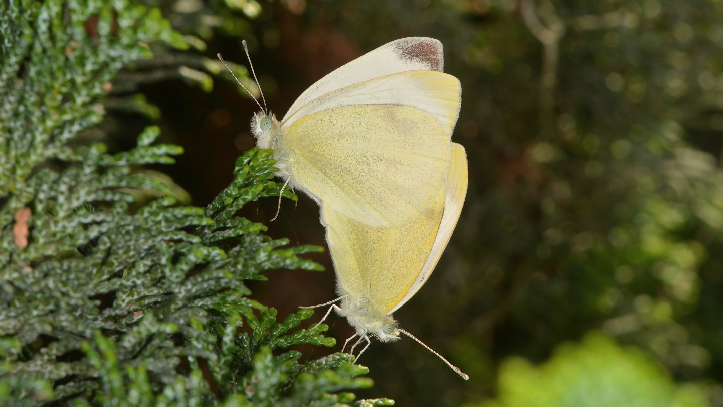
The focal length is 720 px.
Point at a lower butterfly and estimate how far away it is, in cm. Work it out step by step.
Location: (391, 259)
Opposite edges: (346, 345), (465, 154)
Apparent size = √((465 - 346)² + (345 - 154)²) = 225 px
Real size ≈ 3.3 cm
Distance = focal length × real size / apparent size = 720 × 3.3 / 225 = 10.6 cm
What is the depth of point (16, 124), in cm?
7.3
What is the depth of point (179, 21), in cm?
11.4
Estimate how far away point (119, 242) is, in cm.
7.3
